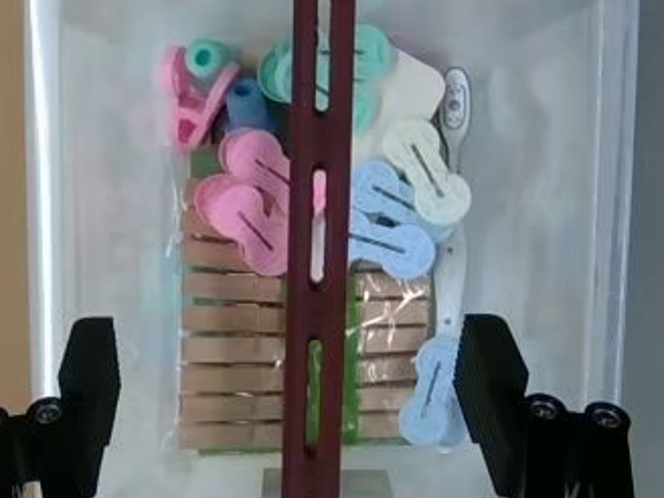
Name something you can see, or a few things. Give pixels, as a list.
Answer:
- basket (61, 79)

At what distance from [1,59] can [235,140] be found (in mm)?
160

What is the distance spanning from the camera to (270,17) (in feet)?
1.285

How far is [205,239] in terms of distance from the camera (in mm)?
410

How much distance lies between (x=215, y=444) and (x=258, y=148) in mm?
161

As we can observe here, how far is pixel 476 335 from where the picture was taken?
175mm

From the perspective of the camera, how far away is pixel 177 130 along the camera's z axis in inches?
15.90

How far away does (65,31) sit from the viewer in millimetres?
288

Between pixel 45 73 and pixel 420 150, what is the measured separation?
17.1 centimetres

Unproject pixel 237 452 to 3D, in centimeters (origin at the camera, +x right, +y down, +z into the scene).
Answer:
(-5.1, 11.0, 42.5)

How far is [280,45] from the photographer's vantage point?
0.399 m

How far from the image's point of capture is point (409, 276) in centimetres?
37.6

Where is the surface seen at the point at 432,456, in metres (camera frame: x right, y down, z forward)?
(0.048, 0.102, 0.396)

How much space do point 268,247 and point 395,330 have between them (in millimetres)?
75

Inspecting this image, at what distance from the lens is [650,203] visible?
0.981 metres
